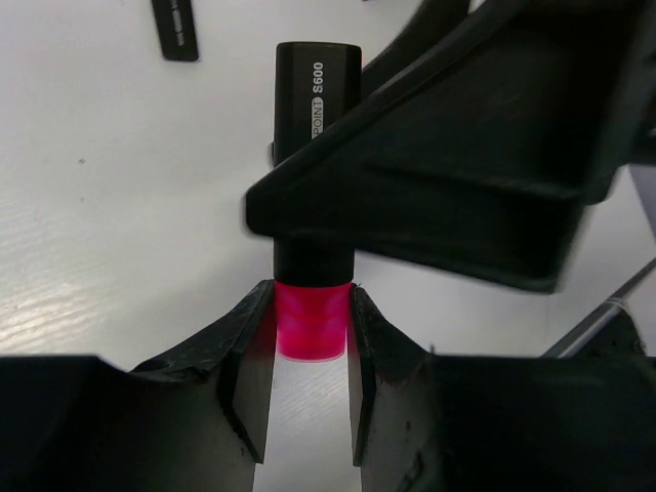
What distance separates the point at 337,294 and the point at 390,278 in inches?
7.64

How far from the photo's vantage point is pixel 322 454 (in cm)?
2.9

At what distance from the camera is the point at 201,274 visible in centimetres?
25.1

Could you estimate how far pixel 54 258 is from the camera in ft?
0.708

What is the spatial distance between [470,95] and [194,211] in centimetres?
20.4

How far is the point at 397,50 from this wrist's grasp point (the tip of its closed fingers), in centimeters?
10.2

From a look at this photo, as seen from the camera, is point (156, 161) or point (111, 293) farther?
point (156, 161)

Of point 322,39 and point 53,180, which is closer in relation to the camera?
point 53,180

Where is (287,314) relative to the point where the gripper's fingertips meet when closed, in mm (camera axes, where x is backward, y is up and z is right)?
(40, -1, -5)

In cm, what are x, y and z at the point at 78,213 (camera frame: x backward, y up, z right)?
(-22.5, 2.0, -14.1)

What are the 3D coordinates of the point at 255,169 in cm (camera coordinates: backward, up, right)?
(-28.0, 5.6, -5.0)

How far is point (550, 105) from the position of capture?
8.5 cm

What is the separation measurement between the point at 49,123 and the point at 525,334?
409 millimetres

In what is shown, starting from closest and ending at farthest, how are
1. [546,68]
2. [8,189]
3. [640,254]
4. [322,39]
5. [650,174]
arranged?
[546,68]
[8,189]
[322,39]
[640,254]
[650,174]

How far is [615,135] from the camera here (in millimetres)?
82

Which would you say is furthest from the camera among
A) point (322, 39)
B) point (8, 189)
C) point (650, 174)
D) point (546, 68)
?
point (650, 174)

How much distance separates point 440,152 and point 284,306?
60 millimetres

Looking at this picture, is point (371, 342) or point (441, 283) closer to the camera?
point (371, 342)

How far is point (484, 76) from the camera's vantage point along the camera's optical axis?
0.281ft

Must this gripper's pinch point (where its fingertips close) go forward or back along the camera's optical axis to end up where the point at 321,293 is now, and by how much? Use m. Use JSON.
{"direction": "back", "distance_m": 0.022}

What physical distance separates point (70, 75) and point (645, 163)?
28.6cm

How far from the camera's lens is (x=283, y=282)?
0.128 metres

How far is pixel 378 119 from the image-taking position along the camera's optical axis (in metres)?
0.093

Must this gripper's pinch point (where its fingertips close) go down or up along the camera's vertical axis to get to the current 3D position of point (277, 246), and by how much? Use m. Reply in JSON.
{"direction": "up", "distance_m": 0.018}

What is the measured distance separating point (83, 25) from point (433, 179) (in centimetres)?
25.8

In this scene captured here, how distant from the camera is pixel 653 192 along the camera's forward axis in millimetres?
554

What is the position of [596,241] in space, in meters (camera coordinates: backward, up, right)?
(-0.466, 0.010, 0.313)
